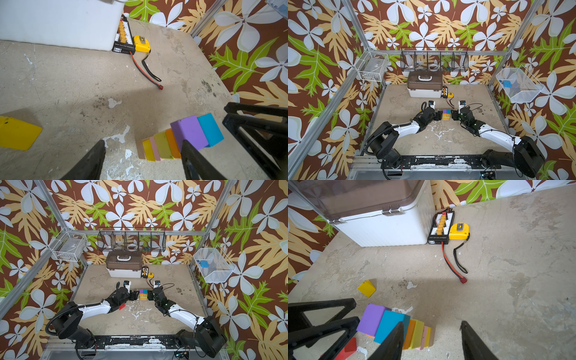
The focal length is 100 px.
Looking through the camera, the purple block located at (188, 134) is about 100 mm away.
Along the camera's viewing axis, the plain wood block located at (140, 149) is 187 mm out.
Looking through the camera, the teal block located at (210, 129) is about 116 mm away.
